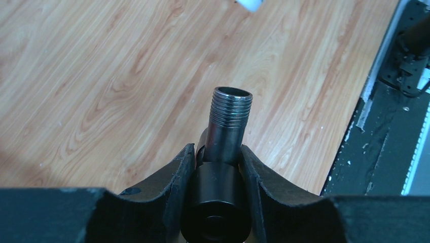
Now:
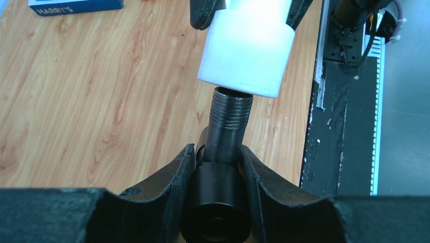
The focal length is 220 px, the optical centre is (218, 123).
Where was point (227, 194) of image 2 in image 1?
on the gripper
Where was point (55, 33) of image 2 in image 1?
out of view
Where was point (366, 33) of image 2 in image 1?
[427, 67]
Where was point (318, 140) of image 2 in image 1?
[349, 162]
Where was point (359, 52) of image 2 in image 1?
[415, 84]
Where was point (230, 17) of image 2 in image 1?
moved
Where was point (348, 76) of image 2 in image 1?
[397, 104]
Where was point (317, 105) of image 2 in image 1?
[357, 125]
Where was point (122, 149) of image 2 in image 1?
[132, 104]
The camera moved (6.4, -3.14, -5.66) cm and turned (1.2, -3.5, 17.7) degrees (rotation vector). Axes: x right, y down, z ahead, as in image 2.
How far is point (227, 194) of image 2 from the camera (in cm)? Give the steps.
In image 1: it moves with the camera, so can't triangulate
Depth ~ 9.1 cm
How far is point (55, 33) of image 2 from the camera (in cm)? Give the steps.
In image 1: out of view, so can't triangulate
Depth ~ 47.9 cm
